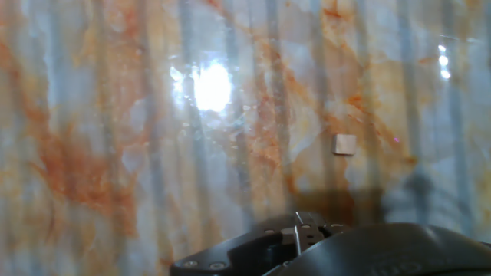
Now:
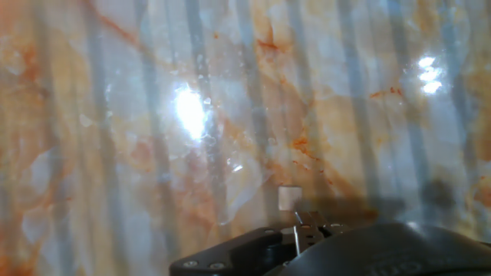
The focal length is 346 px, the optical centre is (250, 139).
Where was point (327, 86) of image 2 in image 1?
[381, 51]
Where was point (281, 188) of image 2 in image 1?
[339, 136]
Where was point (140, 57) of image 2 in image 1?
[221, 21]
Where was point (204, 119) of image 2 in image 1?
[274, 77]
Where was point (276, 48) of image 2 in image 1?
[340, 17]
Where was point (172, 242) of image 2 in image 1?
[244, 177]
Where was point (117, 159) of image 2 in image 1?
[201, 106]
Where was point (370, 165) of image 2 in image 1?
[413, 121]
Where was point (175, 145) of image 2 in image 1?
[249, 97]
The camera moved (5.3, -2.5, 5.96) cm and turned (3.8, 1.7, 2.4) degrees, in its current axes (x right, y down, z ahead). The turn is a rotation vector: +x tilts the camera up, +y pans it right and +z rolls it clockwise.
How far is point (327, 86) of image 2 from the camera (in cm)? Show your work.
Match in image 1: (381, 51)
Lens distortion: small
Corrected for the turn = (381, 51) rotated by (-3.8, -1.7, -2.4) degrees = (364, 71)
Shift in x = 364 - 327 = 37 px
Pixels from centre = 364 - 250 = 114 px
Depth = (focal length * move right - pixels from centre * move ahead) / shift = (346 * 5.3 - 114 * 5.96) / 37 = (1833.8 - 679.44) / 37 = 1154.36 / 37 = 31.2 cm
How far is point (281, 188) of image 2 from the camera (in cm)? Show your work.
Match in image 1: (339, 136)
Lens distortion: small
Corrected for the turn = (339, 136) rotated by (-3.8, -1.7, -2.4) degrees = (329, 155)
Shift in x = 329 - 281 = 48 px
Pixels from centre = 329 - 250 = 79 px
Depth = (focal length * move right - pixels from centre * move ahead) / shift = (346 * 5.3 - 79 * 5.96) / 48 = (1833.8 - 470.84) / 48 = 1362.96 / 48 = 28.4 cm
